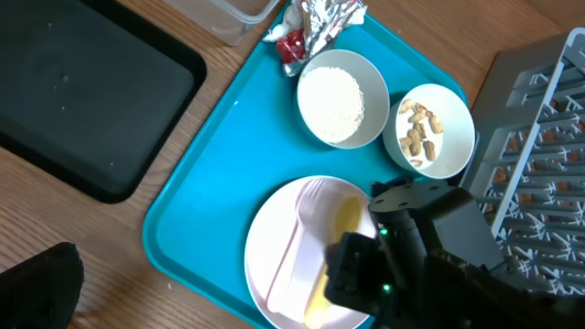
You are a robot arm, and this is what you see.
<question>Imagine sliding the yellow utensil at (347, 216) to where the white plate at (271, 225) is: how far left/right, up/down and forward/back does it go, by the camera's axes?</question>
<answer>Left: 9.5 centimetres, then down: 0.5 centimetres, then back: 2.3 centimetres</answer>
<question>Left or right: which way does the yellow utensil at (347, 216) travel to reach the teal tray at (255, 151) in this shot?</question>
<answer>Left</answer>
<question>To put the teal tray at (255, 151) at the white plate at (271, 225), which way in the frame must it move? Answer with up or down.</question>
<answer>Down</answer>
